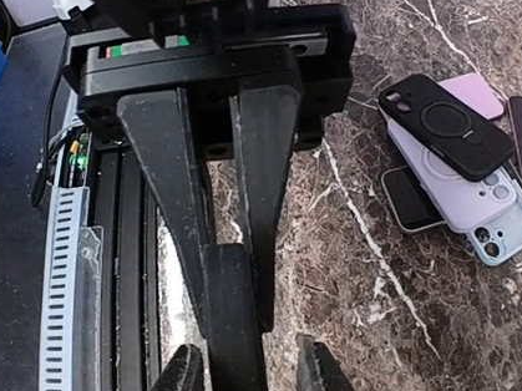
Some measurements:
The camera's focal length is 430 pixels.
<question>how far left-right is the black phone case at 451,128 relative to the hand
Measure in cm. Roughly is fine. Leave out the unit. Positive means left.</question>
<answer>-20</answer>
<question>Given the gripper's current pointing direction, how far ahead of the fingertips is the black phone case at 451,128? Measure in cm. Roughly is fine. Leave out the unit.</question>
<answer>30</answer>
